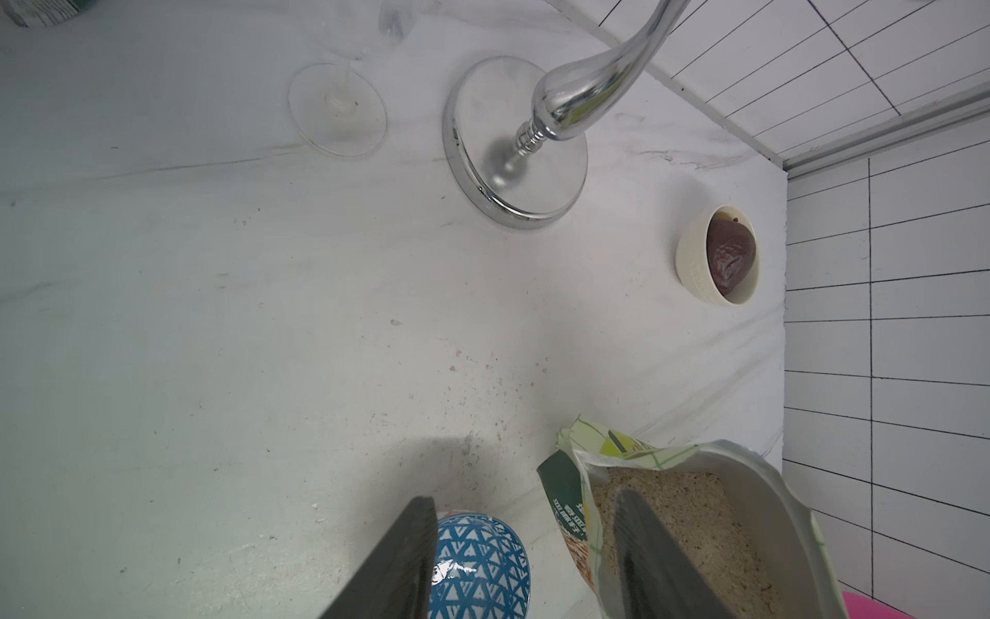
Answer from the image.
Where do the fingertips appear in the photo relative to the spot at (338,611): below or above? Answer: Above.
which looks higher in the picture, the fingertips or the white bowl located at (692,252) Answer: The white bowl located at (692,252).
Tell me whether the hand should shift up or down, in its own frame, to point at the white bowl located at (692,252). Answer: Down.
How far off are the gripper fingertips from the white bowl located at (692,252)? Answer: 37.3 cm.
